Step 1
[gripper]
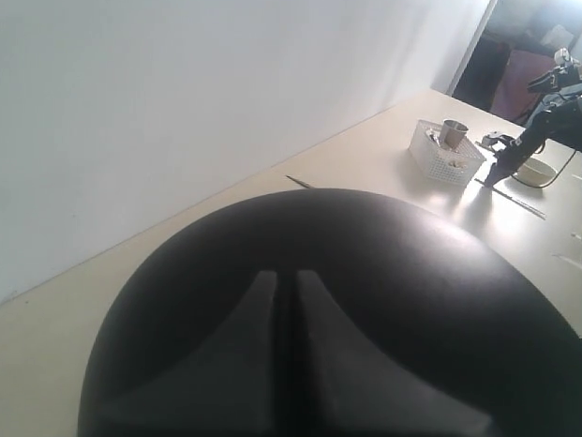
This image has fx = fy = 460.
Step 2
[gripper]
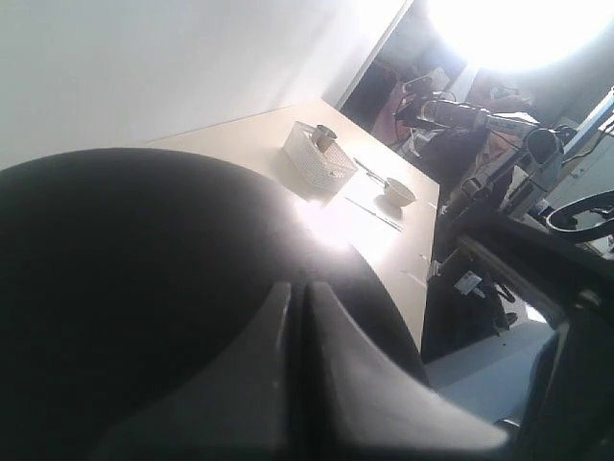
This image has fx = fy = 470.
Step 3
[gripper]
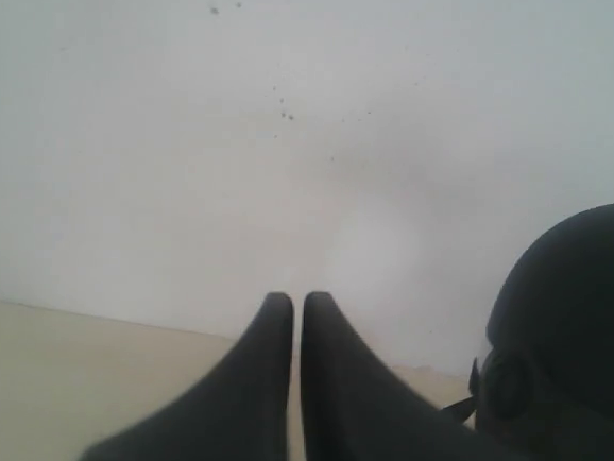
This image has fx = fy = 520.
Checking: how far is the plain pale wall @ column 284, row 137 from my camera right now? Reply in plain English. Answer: It's about 61.1 cm away.
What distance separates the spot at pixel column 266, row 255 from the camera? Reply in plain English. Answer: 67.2 cm.
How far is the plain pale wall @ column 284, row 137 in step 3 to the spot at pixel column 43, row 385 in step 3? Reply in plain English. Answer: approx 37.2 cm
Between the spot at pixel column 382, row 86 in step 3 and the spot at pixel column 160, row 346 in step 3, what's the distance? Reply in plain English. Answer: 41.7 cm
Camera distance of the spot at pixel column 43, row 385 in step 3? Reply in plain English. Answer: About 55.6 cm.
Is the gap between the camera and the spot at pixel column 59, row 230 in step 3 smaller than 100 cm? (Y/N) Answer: Y
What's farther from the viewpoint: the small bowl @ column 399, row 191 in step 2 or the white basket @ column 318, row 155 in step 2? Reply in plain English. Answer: The farther one is the small bowl.
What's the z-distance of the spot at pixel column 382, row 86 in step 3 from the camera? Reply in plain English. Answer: It's roughly 59.6 cm from the lens.
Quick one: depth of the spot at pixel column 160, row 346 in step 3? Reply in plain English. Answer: Roughly 66.7 cm.
